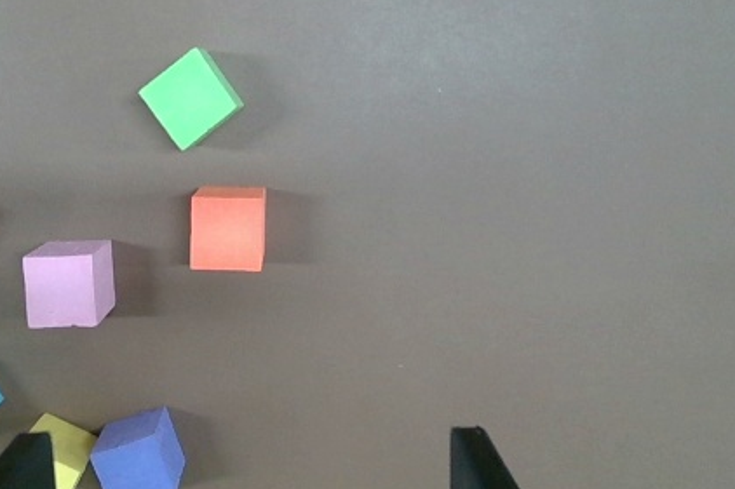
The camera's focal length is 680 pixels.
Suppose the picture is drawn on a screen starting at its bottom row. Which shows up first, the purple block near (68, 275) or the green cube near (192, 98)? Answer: the purple block
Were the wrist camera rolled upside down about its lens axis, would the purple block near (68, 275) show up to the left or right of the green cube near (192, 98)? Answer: right
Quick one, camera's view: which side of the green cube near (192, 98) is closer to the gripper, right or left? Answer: right
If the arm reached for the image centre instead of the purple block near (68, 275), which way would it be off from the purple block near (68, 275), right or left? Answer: right
